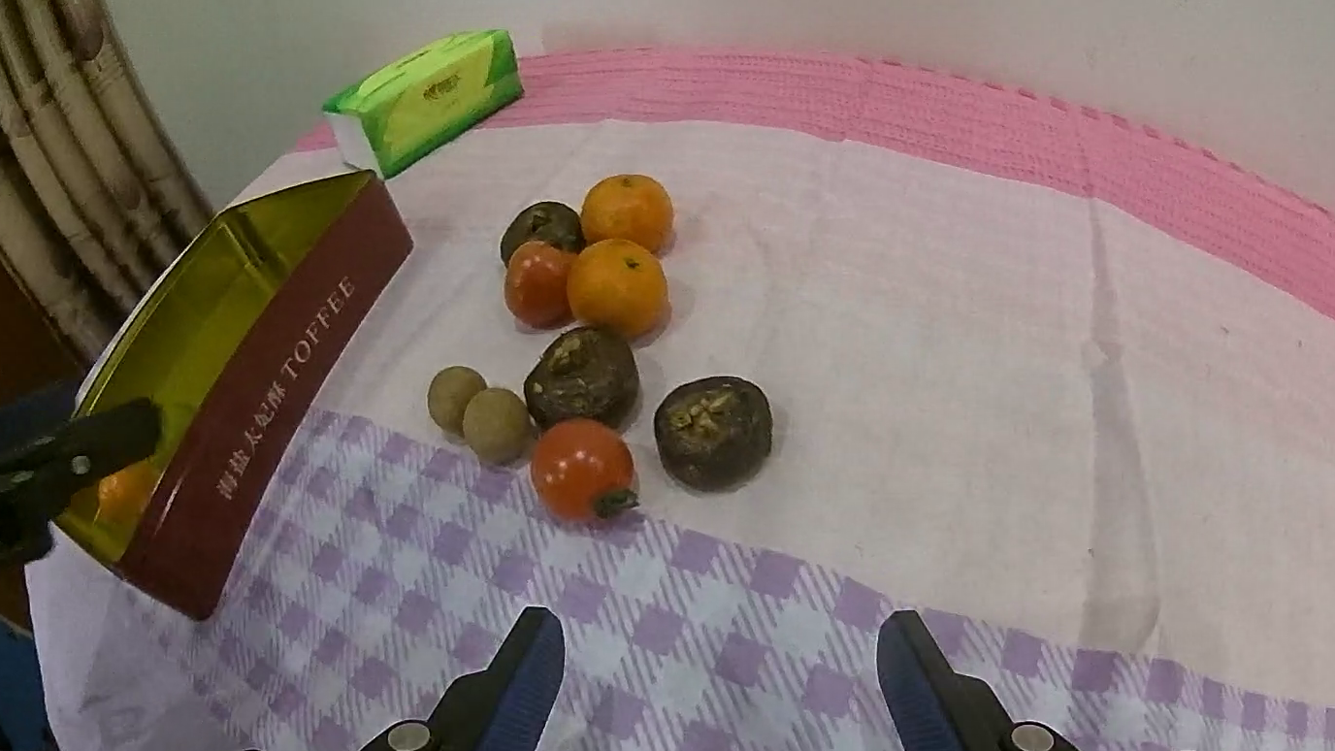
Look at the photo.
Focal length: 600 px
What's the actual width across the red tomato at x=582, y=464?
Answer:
About 3.1 centimetres
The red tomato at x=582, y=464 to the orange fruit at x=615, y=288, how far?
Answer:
About 7.1 centimetres
